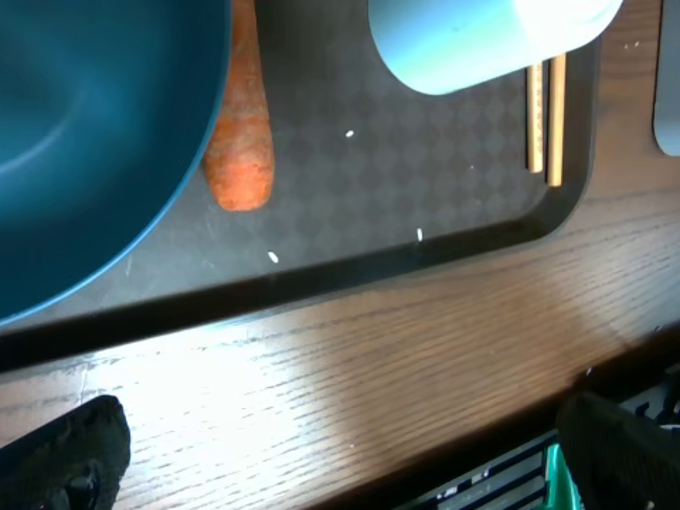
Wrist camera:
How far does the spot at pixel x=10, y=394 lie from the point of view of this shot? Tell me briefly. 19.1 cm, roughly.
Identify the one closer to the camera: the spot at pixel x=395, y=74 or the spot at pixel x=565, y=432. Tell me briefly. Should be the spot at pixel x=565, y=432.
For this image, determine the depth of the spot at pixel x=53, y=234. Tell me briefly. The depth is 16.5 cm.
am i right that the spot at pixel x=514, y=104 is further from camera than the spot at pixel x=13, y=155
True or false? True.
